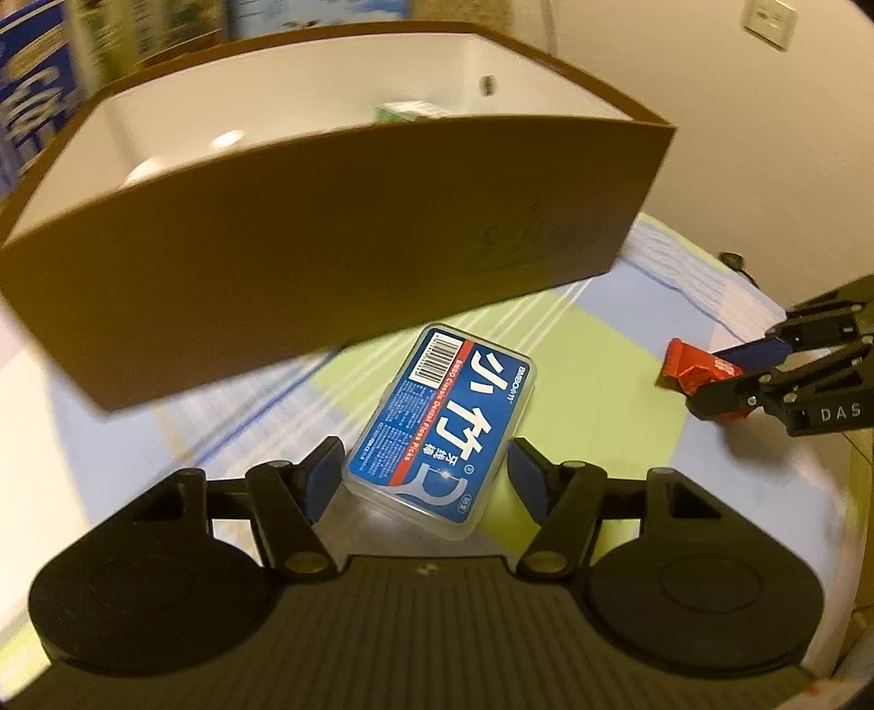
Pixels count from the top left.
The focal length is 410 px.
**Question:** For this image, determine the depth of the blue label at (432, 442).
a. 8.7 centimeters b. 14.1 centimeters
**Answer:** b.

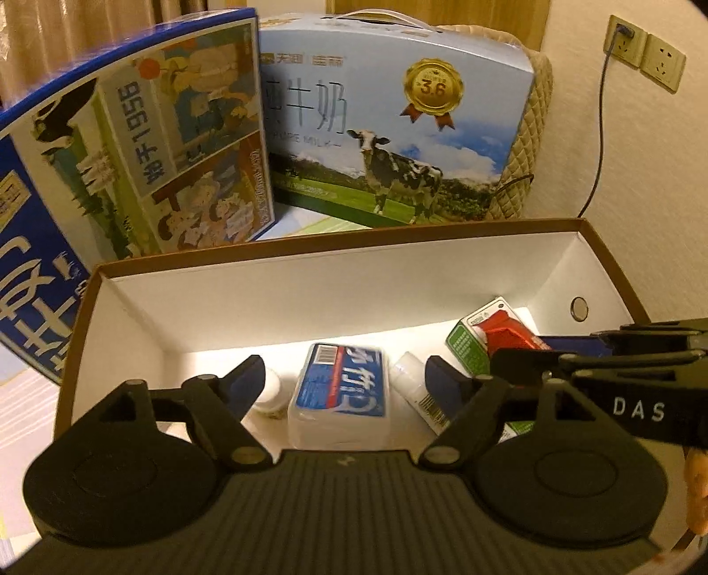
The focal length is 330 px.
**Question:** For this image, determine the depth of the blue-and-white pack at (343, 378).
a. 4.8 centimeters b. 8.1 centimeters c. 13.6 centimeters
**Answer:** c.

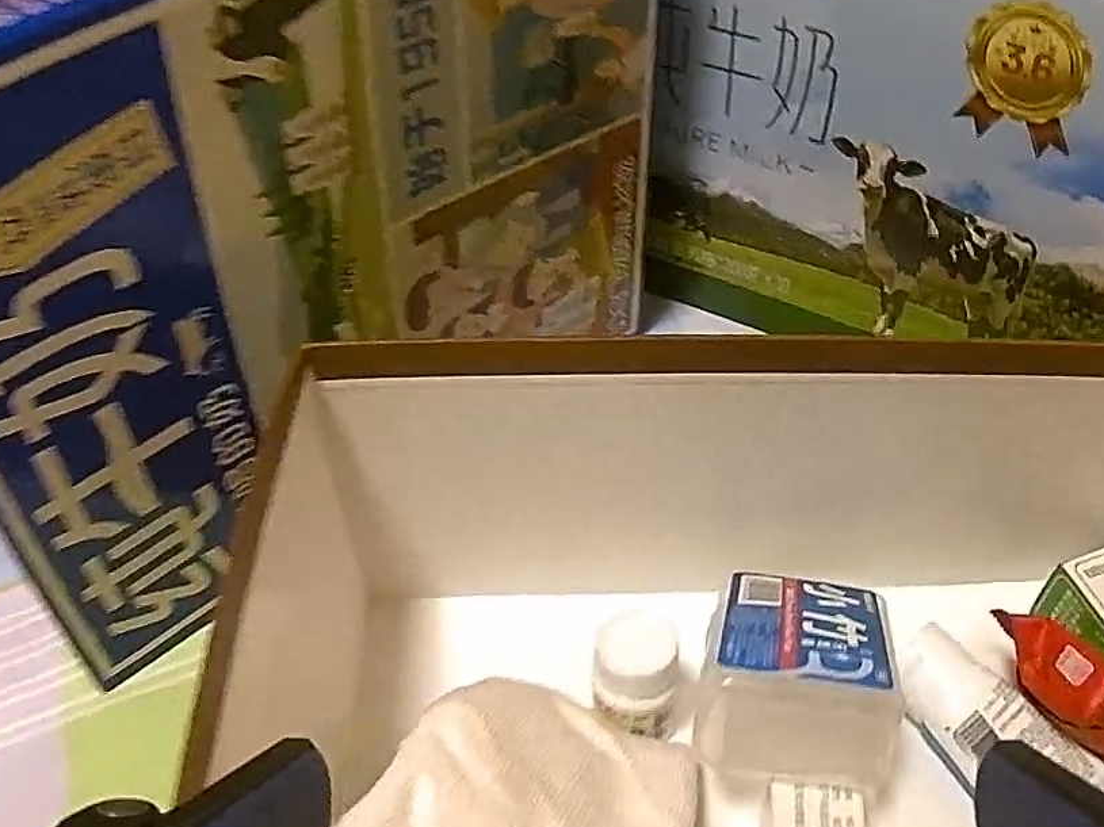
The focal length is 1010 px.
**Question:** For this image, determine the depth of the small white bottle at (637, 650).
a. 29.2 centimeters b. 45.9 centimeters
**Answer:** a.

